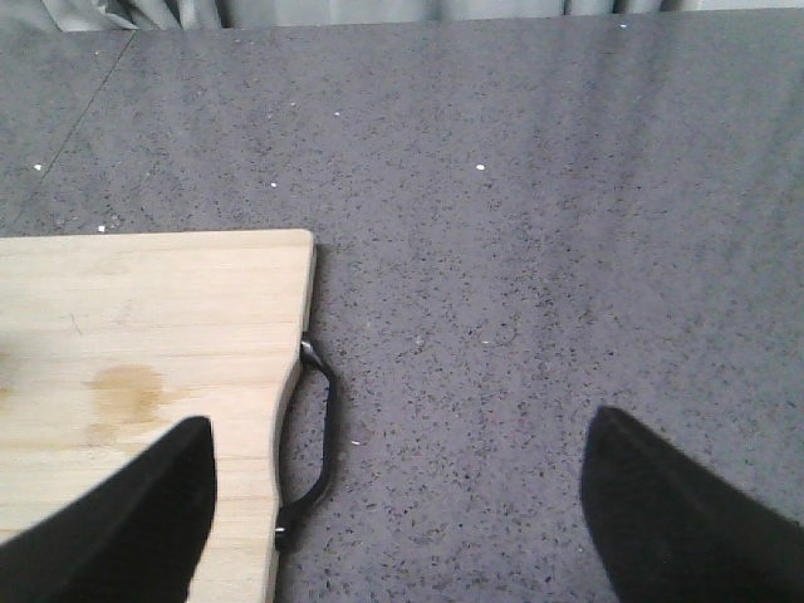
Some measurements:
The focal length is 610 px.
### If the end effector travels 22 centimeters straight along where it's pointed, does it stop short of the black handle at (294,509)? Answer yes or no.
no

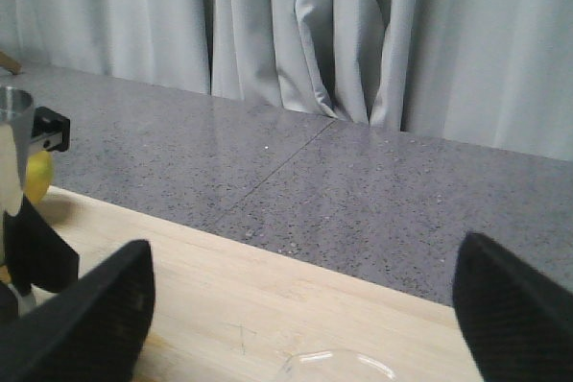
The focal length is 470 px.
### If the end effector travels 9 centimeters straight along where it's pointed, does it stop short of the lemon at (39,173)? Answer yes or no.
yes

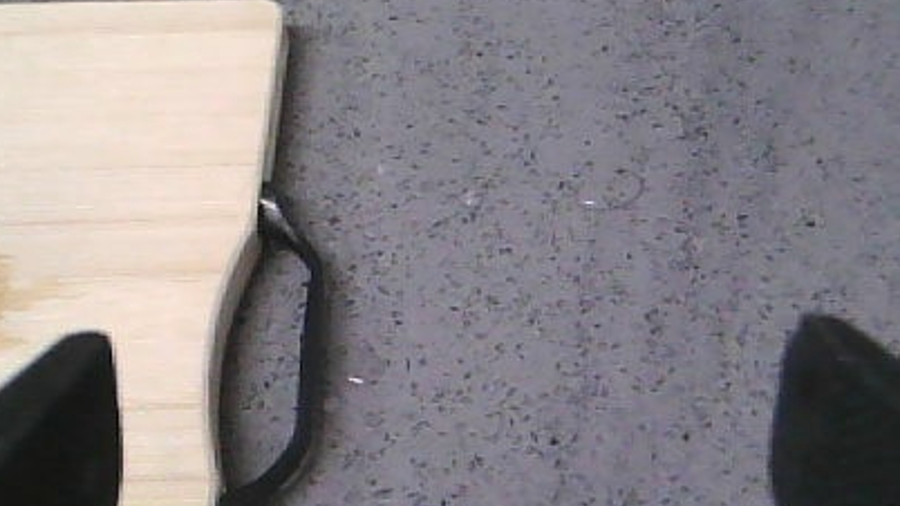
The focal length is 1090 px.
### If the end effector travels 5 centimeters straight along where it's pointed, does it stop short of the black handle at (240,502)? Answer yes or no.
yes

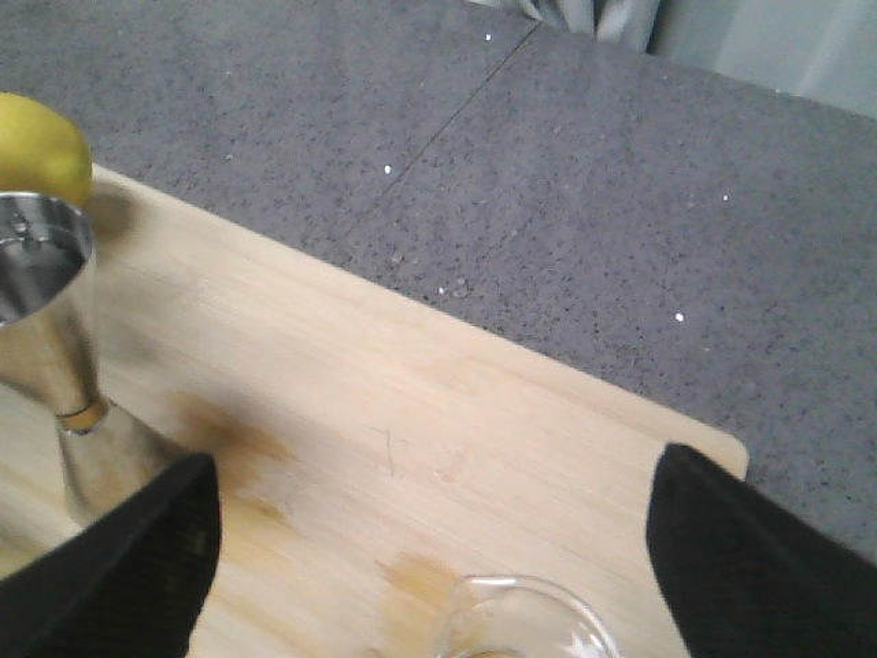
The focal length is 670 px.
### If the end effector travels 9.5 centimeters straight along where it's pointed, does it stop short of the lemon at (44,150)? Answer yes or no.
yes

